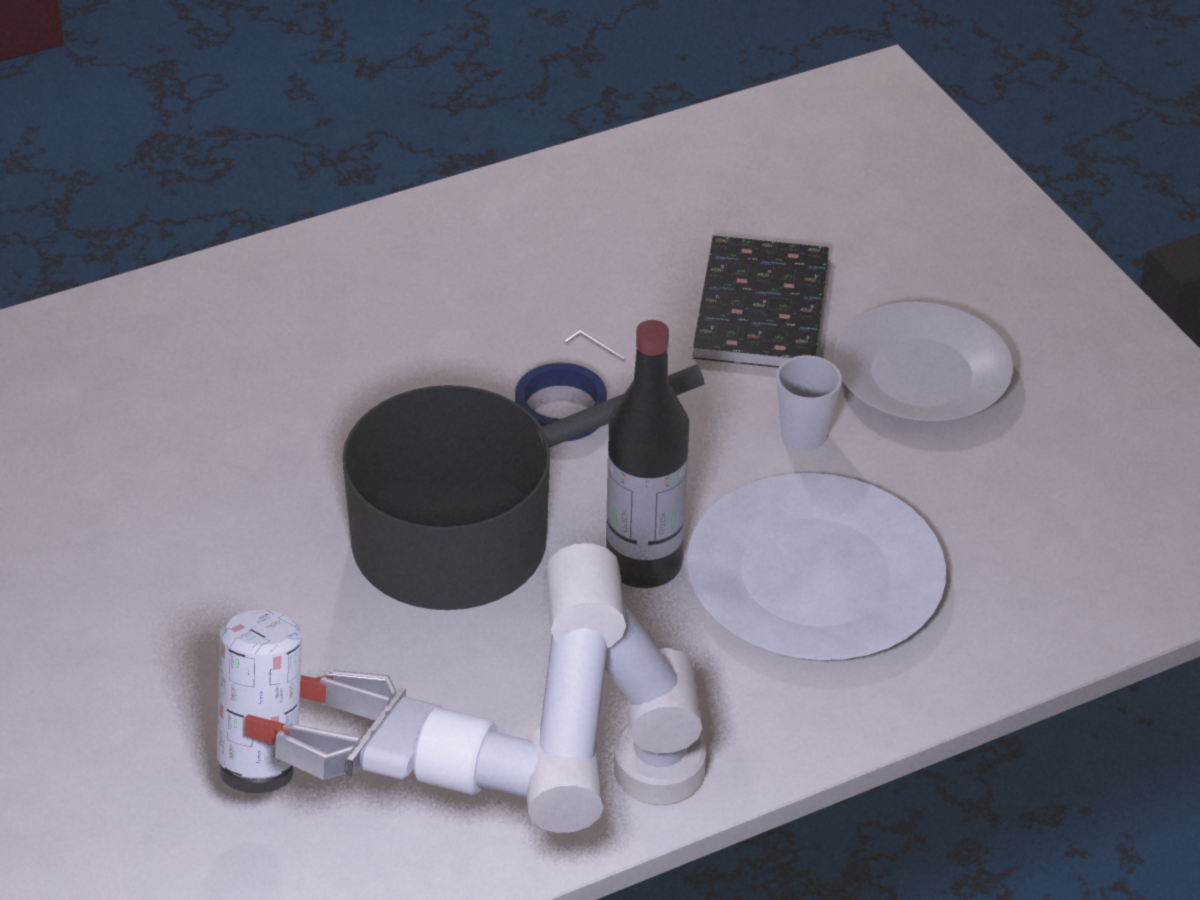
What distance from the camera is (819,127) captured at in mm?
3166

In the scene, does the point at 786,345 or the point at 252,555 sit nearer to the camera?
the point at 252,555

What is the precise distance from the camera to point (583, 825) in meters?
2.280

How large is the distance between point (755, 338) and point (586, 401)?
0.199 m

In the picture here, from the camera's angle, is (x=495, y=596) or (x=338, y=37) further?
(x=338, y=37)

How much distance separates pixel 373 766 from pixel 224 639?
169mm

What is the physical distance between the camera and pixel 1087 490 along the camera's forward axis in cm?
273.3

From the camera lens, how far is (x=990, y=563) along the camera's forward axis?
104.58 inches

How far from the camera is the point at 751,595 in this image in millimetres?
2615

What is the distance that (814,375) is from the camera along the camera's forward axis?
2.763 m

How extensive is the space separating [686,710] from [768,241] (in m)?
0.792

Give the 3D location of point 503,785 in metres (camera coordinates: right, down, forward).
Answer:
(-0.082, 0.284, 2.280)

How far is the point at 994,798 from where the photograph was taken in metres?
3.238

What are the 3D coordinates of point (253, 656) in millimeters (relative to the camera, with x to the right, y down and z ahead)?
(-295, 176, 2291)

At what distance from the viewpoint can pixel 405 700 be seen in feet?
7.714

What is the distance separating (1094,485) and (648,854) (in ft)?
2.169

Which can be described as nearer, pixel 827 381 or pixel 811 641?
pixel 811 641
